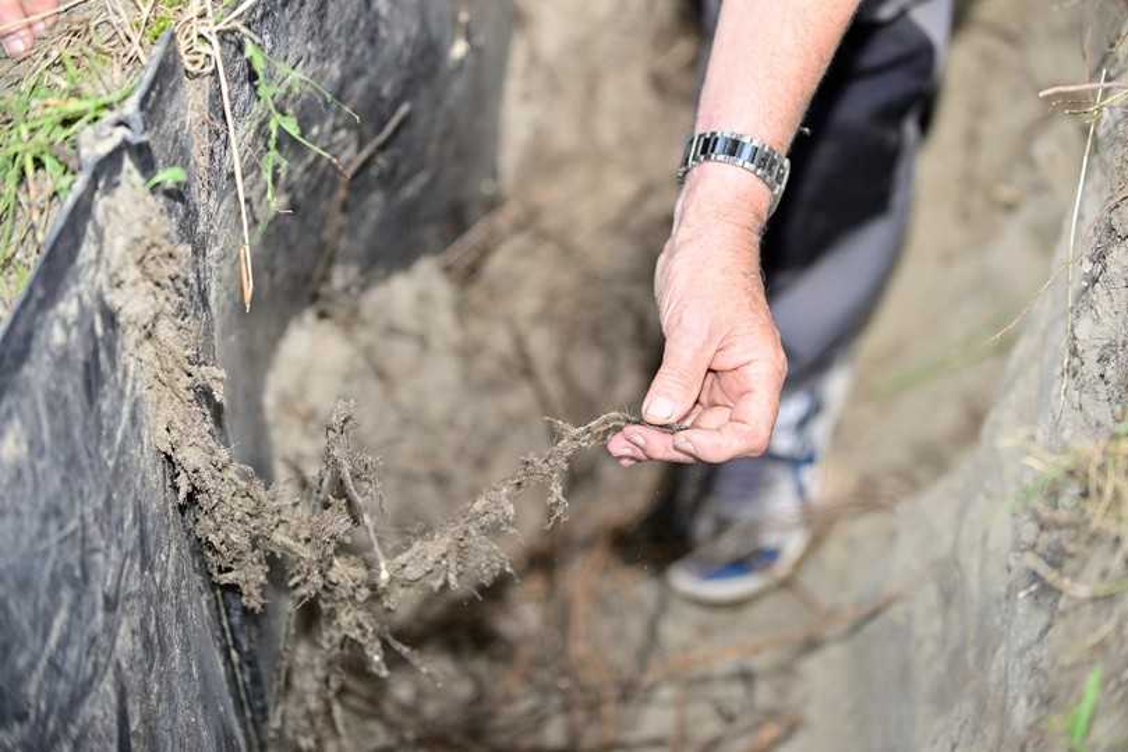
Tell me how far into the scene the wristwatch sits, measured from the camera.
a: 575mm
b: 1060mm
c: 1953mm
d: 3600mm
=> b: 1060mm
Depth reading at the spot at (113, 532)?
a: 517mm
b: 1488mm
c: 877mm
d: 2525mm
=> c: 877mm
How far off is the spot at (536, 607) from whoever took this picture?
a: 1458mm
b: 2667mm
c: 797mm
=> a: 1458mm
Out of the spot at (181, 124) and the spot at (1045, 31), which one is the farther away?
a: the spot at (181, 124)
b: the spot at (1045, 31)
=> b: the spot at (1045, 31)
